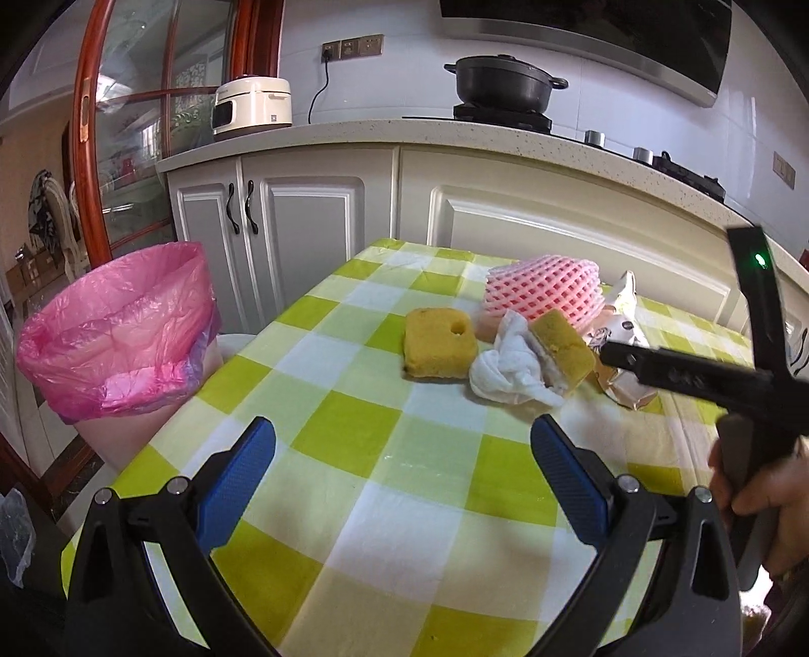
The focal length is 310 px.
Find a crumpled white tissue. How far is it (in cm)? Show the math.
Pixel: (508, 372)
Endpoints: (470, 387), (537, 357)
Apparent size = √((537 − 470)² + (387 − 357)²) = 73 px
Actual size ≈ 4.9 cm
Depth = focal length × actual size ÷ apparent size = 310 × 4.9 ÷ 73 = 20.8 cm
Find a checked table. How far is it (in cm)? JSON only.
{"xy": [385, 455], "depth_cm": 17.8}
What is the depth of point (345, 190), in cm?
52.1
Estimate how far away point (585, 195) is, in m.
0.376
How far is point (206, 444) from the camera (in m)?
0.169
